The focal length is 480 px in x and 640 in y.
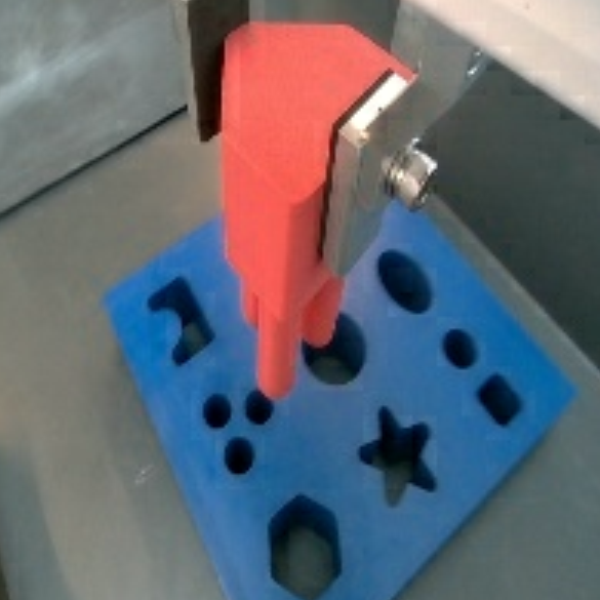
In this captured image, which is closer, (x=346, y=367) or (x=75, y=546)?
(x=75, y=546)

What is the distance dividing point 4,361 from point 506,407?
14.81 inches

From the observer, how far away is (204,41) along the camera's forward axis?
0.132 meters

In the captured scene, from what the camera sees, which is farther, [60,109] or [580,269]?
[60,109]

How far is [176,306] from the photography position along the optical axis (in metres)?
0.363

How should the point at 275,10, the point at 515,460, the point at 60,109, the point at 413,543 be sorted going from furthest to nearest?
the point at 275,10 > the point at 60,109 > the point at 515,460 > the point at 413,543

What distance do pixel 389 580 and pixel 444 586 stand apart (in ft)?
0.221

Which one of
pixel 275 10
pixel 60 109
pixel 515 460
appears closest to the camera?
pixel 515 460

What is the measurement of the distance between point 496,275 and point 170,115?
338 mm

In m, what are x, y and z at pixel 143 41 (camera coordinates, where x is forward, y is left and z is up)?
(0.473, 0.162, 0.201)

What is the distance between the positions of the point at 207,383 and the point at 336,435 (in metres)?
0.086

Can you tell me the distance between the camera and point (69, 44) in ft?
1.453

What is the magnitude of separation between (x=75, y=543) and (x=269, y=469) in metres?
0.143

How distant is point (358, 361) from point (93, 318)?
21.9cm

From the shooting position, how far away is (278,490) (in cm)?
28.5

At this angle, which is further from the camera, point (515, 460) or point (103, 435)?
point (103, 435)

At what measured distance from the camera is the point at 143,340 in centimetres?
32.4

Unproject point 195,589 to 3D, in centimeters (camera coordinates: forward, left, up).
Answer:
(30.8, 6.7, -13.9)

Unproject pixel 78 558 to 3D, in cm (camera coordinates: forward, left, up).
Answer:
(31.2, 14.7, -12.9)

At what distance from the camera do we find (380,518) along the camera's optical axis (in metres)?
0.281

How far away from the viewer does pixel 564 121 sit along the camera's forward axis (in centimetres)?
34.3

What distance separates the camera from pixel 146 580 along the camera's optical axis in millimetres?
309

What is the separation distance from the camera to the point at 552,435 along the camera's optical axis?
1.180ft
